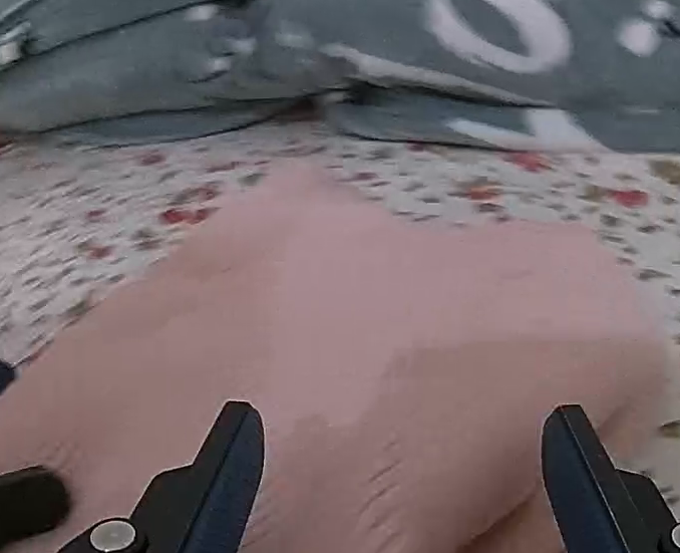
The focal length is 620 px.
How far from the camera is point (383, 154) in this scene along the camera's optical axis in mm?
438

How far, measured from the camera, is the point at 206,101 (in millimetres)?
546

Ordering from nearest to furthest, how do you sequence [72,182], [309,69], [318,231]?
[318,231]
[309,69]
[72,182]

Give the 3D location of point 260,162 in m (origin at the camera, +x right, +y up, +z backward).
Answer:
(-0.064, 0.090, -0.485)

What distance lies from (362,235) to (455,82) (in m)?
0.19

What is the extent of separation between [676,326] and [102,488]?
21.5 centimetres

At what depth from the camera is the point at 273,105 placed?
1.829 feet

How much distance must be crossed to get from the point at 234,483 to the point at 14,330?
30.9 centimetres

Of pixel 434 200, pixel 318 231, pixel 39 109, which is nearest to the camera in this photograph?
pixel 318 231

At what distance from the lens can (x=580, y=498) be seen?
0.296 ft

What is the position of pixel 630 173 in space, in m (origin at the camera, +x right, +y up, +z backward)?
(0.169, 0.060, -0.331)

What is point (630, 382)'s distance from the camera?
15.2 centimetres

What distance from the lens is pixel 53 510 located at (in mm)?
145

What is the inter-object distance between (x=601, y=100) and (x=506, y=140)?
2.67 inches

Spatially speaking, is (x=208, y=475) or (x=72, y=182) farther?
(x=72, y=182)

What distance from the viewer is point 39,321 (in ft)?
1.14

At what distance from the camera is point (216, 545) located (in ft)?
0.28

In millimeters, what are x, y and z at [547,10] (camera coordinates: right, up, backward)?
(128, 169, -350)

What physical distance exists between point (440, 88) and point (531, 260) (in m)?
0.24

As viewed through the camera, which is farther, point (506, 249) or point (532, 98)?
point (532, 98)

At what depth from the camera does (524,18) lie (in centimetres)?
35.7

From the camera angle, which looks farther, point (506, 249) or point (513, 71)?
point (513, 71)

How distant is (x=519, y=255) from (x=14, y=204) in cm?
54.4
